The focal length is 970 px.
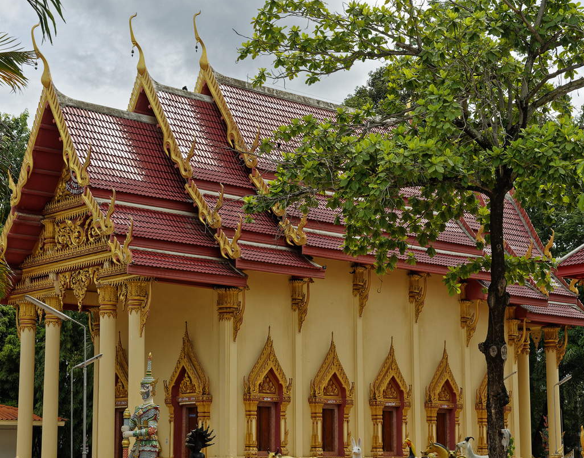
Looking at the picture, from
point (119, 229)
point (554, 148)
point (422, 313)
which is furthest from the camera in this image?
point (422, 313)

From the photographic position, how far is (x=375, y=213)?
14658 mm

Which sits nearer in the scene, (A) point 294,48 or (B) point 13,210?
(A) point 294,48

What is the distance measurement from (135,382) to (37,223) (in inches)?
178

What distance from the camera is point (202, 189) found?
1848 cm

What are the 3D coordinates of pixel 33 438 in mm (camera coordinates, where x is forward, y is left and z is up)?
(32547, 8746, -7105)

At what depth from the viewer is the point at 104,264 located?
17.3 m

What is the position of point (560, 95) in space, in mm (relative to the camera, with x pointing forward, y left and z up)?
(15365, -4158, 2067)

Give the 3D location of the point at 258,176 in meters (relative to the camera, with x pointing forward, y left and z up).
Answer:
(19.22, 0.67, 1.02)

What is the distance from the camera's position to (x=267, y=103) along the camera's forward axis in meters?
21.3

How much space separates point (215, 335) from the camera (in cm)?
1806

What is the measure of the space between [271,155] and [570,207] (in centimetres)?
696

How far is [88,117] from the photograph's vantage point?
1863 cm

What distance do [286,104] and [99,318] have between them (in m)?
6.48

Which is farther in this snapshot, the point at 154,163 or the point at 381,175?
the point at 154,163

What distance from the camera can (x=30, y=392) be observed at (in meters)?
19.1

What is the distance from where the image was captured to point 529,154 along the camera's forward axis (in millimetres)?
13822

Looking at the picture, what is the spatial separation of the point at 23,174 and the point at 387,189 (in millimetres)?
7928

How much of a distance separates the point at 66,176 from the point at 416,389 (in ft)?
27.8

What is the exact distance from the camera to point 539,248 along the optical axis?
2517 cm

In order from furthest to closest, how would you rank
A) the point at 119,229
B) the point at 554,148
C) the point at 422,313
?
1. the point at 422,313
2. the point at 119,229
3. the point at 554,148

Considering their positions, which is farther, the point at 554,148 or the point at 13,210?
the point at 13,210

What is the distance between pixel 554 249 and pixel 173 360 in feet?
63.6
